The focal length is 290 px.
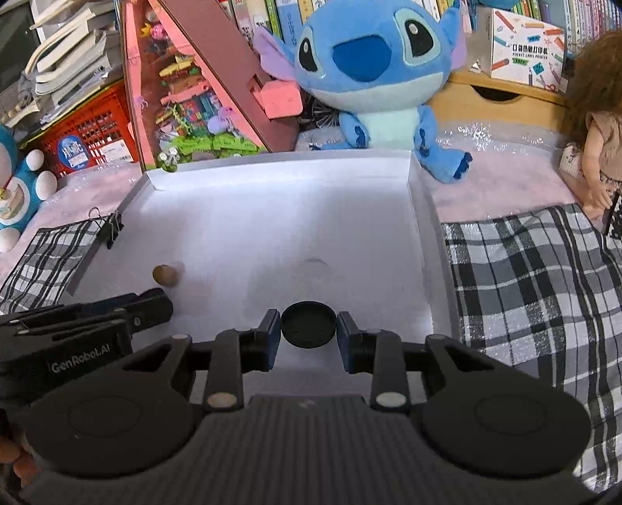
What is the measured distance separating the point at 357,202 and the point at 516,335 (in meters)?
0.165

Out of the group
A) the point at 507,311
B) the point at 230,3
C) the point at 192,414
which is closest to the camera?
the point at 192,414

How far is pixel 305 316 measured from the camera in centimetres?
15.1

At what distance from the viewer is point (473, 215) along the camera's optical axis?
224 millimetres

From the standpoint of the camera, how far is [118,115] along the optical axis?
32.5 cm

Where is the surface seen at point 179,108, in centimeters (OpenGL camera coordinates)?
(-13.4, 14.6, -25.9)

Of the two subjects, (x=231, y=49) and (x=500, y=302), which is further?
(x=231, y=49)

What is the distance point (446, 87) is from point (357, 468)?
362mm

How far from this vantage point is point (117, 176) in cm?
36.3

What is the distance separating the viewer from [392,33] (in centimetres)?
16.6

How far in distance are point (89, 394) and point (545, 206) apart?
345 millimetres

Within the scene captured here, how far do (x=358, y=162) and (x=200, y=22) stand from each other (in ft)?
0.668

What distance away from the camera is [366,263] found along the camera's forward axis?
0.205 meters

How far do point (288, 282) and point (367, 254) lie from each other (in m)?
0.061

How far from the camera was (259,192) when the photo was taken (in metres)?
0.268

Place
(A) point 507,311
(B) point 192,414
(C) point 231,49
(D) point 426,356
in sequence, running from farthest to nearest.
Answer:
(C) point 231,49
(A) point 507,311
(D) point 426,356
(B) point 192,414

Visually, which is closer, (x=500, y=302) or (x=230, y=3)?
(x=500, y=302)

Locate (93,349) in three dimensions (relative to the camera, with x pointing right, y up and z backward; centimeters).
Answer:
(-8.4, -4.0, -8.5)

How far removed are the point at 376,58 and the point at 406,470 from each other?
0.773 ft

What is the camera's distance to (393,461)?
3.8 cm

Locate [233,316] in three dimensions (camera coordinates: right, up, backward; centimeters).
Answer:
(-5.1, -4.7, -19.2)

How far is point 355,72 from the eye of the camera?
0.644 feet

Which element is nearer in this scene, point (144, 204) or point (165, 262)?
point (165, 262)
